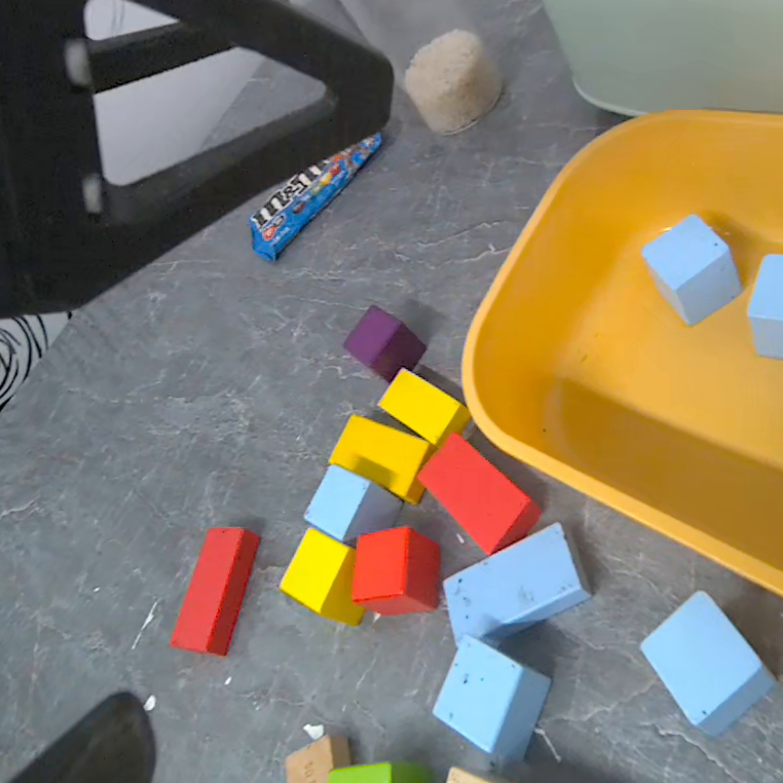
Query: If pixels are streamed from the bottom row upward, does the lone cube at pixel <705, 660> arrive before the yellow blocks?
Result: yes
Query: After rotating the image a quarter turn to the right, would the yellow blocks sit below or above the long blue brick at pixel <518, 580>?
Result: above
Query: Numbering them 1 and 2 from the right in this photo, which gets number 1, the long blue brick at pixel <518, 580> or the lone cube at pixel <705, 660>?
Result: the lone cube
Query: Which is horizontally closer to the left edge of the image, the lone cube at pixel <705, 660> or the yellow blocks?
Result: the yellow blocks
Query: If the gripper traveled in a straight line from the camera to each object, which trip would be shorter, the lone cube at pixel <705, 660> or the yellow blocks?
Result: the lone cube
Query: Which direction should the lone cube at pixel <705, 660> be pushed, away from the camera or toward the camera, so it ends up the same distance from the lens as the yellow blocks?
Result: away from the camera
